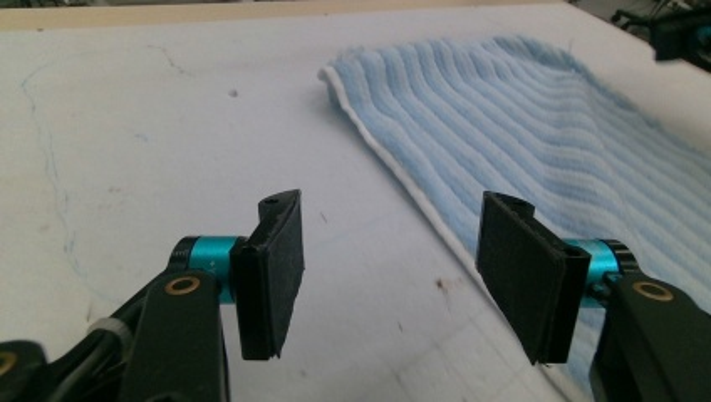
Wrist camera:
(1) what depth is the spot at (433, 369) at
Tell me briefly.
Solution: Roughly 0.127 metres from the viewpoint.
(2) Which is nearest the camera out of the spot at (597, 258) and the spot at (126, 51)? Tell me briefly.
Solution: The spot at (597, 258), by the look of it.
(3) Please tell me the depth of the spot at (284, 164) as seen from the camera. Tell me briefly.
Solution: About 0.181 metres.
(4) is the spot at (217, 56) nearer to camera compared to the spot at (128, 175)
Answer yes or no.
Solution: no
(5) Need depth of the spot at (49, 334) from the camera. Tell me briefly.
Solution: Approximately 0.111 metres.
